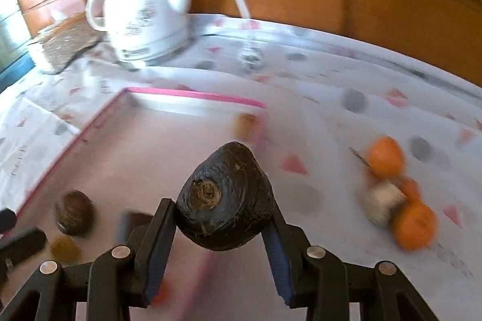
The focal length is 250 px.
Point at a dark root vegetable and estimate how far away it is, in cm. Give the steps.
Location: (226, 201)
Endpoints: (187, 236), (261, 170)
Apparent size = √((261 − 187)² + (236 − 170)²) = 99 px
True size ≈ 4.2 cm
Distance from the camera = focal length × true size ÷ apparent size = 250 × 4.2 ÷ 99 = 10.6 cm
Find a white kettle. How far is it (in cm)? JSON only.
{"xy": [145, 7], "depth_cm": 34.4}
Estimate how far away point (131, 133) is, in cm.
27.9
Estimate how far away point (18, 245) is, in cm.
10.9
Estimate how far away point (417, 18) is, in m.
0.26
